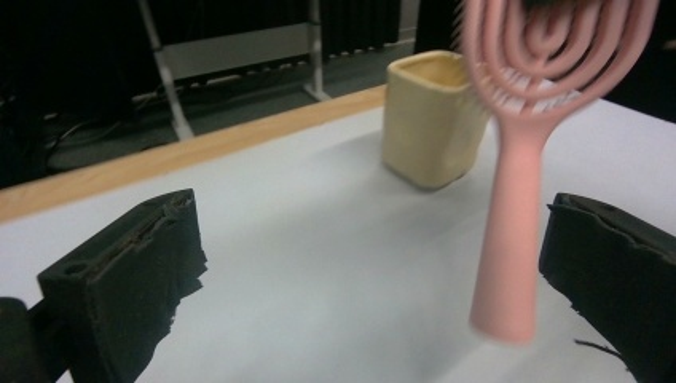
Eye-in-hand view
1. hey which is further back, the cream cup seen at (x=429, y=120) or the spot at (x=337, y=39)
Answer in a sentence.
Of the cream cup seen at (x=429, y=120) and the spot at (x=337, y=39), the more remote from the camera is the spot at (x=337, y=39).
2. Let me know whether the spot at (x=640, y=246) is farther from the camera than 100 mm. Write 1 for yes and 0 for no.
0
3. From this vantage point, how far off is the spot at (x=104, y=72) (millimetres)? Answer in a sentence.
Looking through the camera, the spot at (x=104, y=72) is about 1392 mm away.
4. If you measured from the camera, would the spot at (x=263, y=259) or the spot at (x=590, y=254) be closer? Answer in a sentence.
Comparing the spot at (x=263, y=259) with the spot at (x=590, y=254), the nearer to the camera is the spot at (x=590, y=254).
